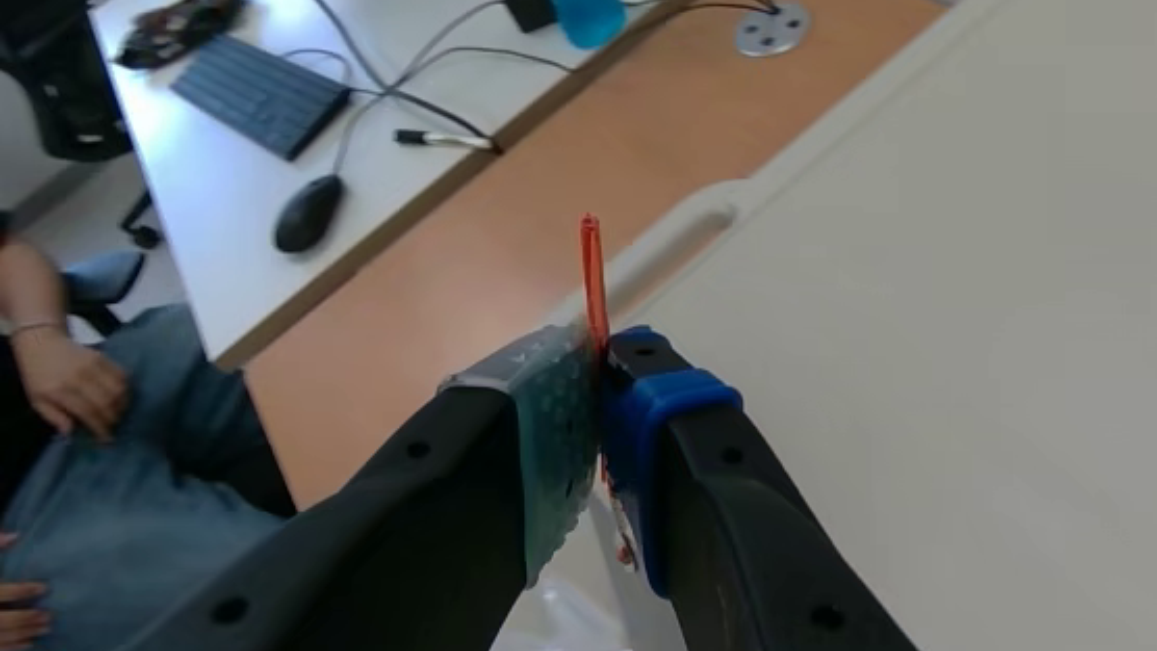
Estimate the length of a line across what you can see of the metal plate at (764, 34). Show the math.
Real size ≈ 7.1 cm
Edge pixels: (738, 44), (807, 17)
Apparent size = √((807 − 738)² + (44 − 17)²) = 74 px
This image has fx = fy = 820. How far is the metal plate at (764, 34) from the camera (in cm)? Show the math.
Depth = focal length × real size ÷ apparent size = 820 × 7.1 ÷ 74 = 78.7 cm
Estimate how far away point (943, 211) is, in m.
0.34
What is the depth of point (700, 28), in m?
0.83
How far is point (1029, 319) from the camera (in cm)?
29.9
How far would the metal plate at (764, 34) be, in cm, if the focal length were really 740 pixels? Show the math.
Depth = focal length × real size ÷ apparent size = 740 × 7.1 ÷ 74 = 71.0 cm
